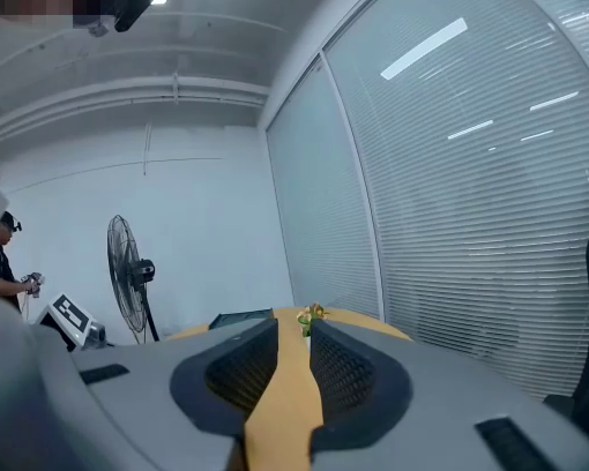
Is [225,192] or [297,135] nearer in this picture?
[297,135]

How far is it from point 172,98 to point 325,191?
1.92m

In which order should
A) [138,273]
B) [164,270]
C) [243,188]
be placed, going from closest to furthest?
[138,273]
[164,270]
[243,188]

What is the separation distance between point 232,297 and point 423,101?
2.12 m

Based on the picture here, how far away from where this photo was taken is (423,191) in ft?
2.09

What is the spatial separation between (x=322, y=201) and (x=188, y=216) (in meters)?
1.40

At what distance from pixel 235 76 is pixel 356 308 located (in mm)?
3157

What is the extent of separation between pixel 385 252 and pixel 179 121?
2.59 meters

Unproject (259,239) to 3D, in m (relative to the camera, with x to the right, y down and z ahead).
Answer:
(-0.397, 0.046, 1.942)

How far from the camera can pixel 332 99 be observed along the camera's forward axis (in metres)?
0.97

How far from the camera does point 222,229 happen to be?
71.04 inches

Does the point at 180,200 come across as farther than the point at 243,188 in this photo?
No

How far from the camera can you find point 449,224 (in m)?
0.56

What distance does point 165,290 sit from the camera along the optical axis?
1.50 m

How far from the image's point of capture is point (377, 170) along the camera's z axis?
81.8 centimetres

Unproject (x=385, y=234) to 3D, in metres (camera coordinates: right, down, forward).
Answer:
(0.467, -0.002, 0.839)

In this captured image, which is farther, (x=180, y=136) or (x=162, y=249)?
(x=180, y=136)

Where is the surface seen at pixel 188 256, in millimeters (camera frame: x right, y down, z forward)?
(-1086, 223, 1633)

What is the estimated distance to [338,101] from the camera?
0.90m

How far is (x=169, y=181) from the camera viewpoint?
1.62 m

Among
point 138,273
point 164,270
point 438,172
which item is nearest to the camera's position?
point 438,172

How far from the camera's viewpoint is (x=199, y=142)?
1.81 meters

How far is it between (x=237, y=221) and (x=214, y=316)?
1070 millimetres
